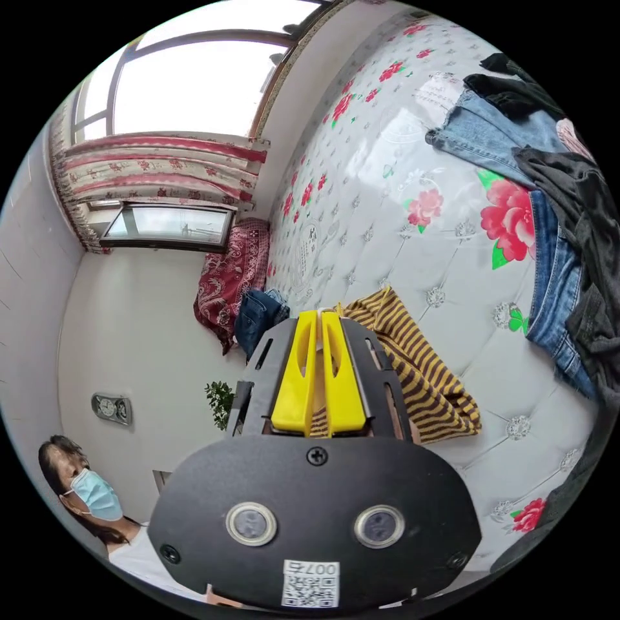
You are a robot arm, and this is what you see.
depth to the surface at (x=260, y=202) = 150 centimeters
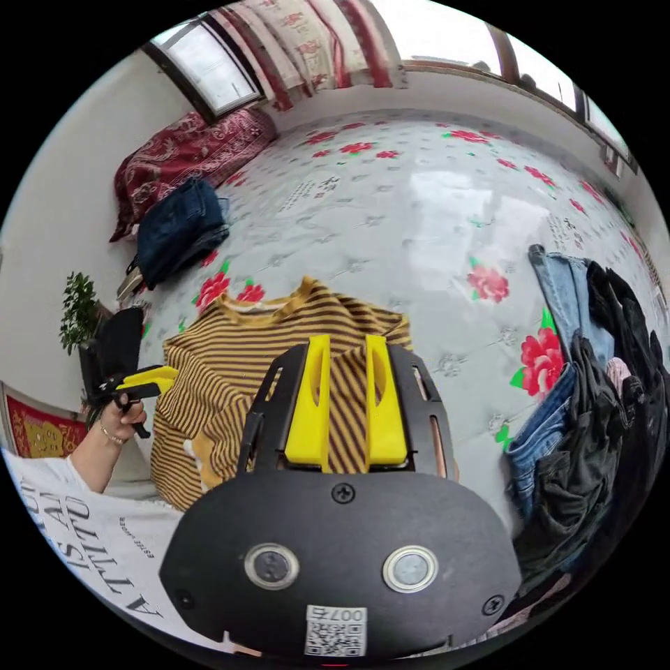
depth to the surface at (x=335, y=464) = 24 centimeters
